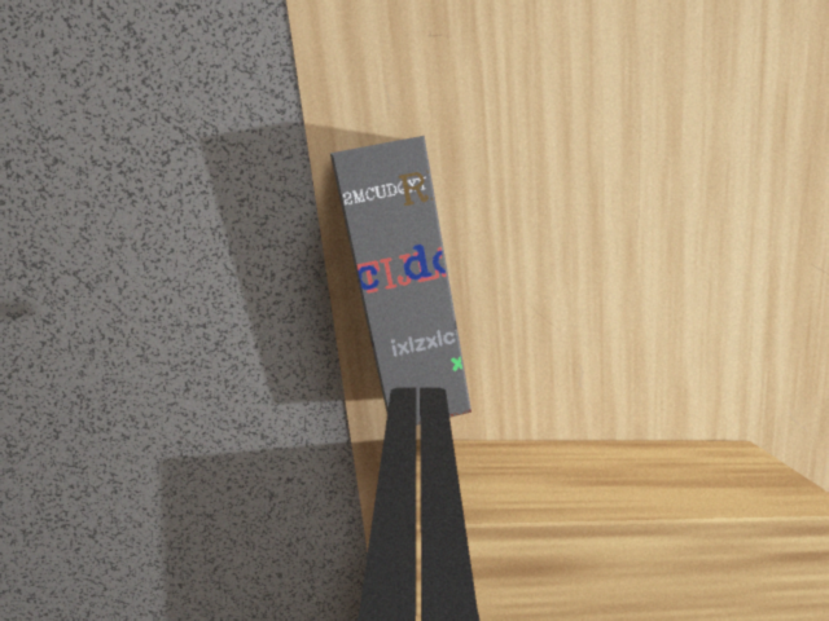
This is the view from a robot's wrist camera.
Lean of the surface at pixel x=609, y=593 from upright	90 deg
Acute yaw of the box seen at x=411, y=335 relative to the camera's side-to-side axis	79 deg
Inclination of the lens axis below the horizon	73 deg
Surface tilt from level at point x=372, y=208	0 deg
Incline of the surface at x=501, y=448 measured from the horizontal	90 deg
